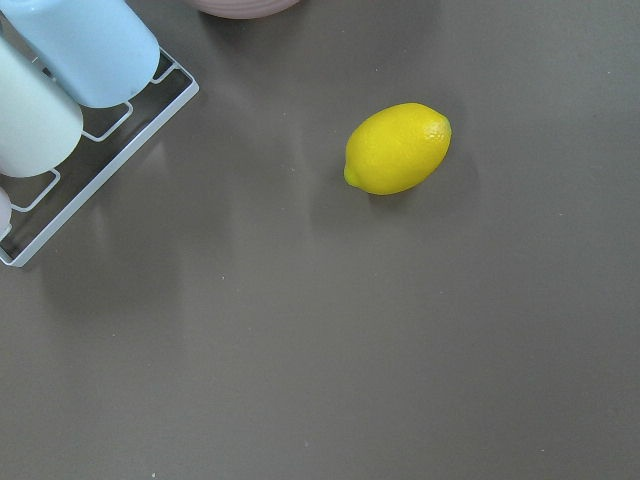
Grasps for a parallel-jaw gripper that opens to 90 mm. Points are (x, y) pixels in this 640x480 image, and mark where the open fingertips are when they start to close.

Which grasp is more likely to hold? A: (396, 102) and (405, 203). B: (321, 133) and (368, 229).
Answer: A

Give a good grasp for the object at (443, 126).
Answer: [[372, 109], [418, 197]]

